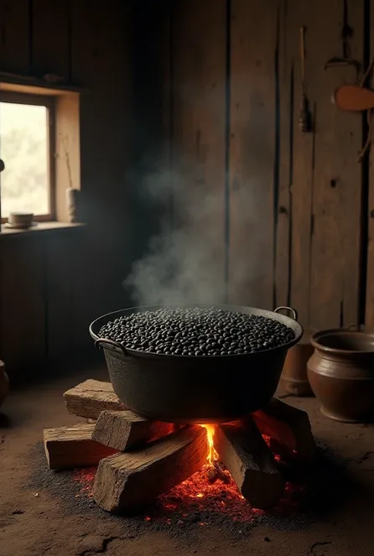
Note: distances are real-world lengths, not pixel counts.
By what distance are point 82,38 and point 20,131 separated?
0.83 m

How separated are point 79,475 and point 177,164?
110 inches

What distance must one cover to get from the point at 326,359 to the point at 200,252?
158cm

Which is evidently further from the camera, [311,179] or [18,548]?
[311,179]

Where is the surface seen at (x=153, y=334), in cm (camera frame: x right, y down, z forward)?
(-15, 25, 315)

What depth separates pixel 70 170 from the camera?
514 centimetres

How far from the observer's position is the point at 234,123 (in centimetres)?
503

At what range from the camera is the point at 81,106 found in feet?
16.5

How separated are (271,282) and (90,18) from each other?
2315 millimetres

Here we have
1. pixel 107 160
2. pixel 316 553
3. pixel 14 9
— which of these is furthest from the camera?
pixel 107 160

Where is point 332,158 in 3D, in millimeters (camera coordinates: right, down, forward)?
(950, -783, 4567)

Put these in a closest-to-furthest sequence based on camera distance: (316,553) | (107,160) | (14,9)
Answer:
(316,553) < (14,9) < (107,160)

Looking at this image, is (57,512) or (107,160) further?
(107,160)

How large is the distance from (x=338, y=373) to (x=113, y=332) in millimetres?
1443

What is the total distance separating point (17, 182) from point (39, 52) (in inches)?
35.1

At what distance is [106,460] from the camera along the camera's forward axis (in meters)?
3.01

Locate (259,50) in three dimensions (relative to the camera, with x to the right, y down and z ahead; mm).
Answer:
(502, -1572, 4841)

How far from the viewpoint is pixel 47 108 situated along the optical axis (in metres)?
5.07

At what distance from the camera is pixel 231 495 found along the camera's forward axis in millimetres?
3067

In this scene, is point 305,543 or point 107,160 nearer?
point 305,543

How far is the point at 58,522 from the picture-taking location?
2864 mm

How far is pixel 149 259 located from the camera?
18.3 ft

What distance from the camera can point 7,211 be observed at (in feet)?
15.9
